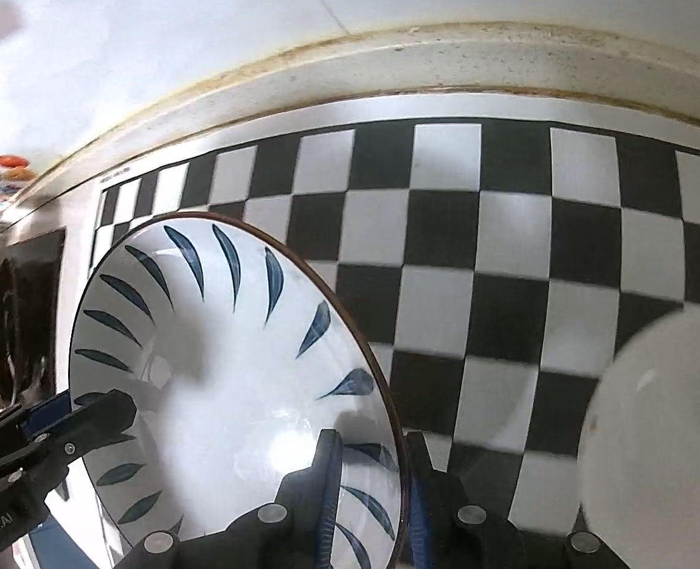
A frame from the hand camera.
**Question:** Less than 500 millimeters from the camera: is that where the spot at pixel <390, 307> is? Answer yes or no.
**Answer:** yes

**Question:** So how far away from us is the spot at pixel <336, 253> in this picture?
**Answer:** 221 millimeters

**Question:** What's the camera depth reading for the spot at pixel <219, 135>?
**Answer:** 276 millimeters

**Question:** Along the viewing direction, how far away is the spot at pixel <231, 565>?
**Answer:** 53 millimeters

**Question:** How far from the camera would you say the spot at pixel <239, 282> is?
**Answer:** 145 millimeters

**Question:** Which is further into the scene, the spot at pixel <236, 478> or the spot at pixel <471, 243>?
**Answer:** the spot at pixel <471, 243>

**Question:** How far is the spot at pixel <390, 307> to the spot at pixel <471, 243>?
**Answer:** 56 millimeters

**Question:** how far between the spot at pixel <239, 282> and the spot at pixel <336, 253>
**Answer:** 86 millimeters

